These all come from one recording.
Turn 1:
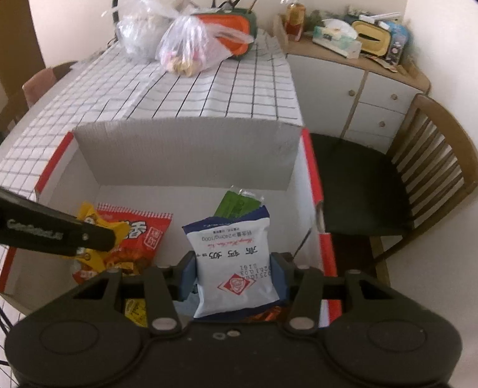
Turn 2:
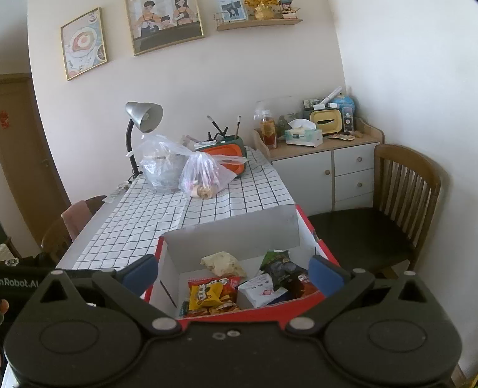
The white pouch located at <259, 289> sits 0.325 meters from the camera.
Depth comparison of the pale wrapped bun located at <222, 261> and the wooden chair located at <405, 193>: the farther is the wooden chair.
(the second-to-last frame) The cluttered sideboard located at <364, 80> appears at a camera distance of 0.650 meters.
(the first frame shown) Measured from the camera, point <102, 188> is 0.298 meters away.
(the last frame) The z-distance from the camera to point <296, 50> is 1.067 meters.
